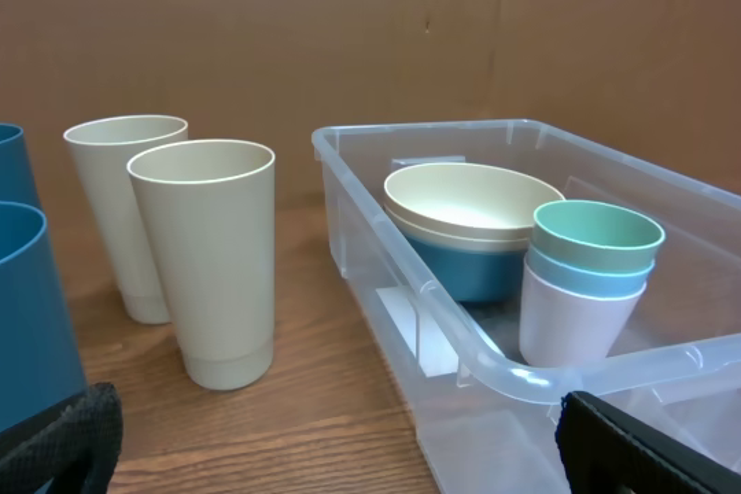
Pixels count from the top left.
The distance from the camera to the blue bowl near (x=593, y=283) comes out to 27.6 cm.
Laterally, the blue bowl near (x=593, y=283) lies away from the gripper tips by 15.6 cm right.
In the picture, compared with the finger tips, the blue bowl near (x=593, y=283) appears higher.
